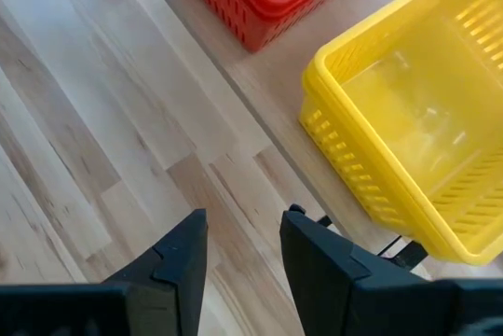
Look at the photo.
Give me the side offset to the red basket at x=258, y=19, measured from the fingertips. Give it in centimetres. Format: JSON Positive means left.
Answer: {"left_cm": -1.1}
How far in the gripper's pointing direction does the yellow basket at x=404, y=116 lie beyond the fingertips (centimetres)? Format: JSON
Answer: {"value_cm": 11.1}
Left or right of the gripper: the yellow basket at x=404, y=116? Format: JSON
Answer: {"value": "right"}
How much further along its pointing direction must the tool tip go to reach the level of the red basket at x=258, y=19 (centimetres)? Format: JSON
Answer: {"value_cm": 7.7}
